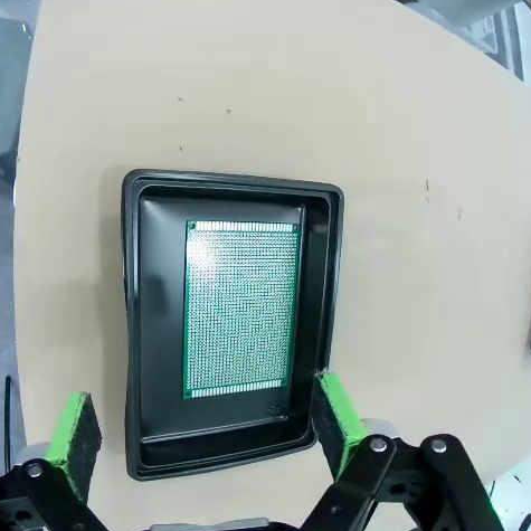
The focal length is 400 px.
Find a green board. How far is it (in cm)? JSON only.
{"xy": [240, 263], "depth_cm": 26.4}
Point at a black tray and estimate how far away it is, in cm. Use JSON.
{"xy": [176, 434], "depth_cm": 26.4}
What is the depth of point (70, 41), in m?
0.206
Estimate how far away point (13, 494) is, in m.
0.082
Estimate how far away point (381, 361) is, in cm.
32.5
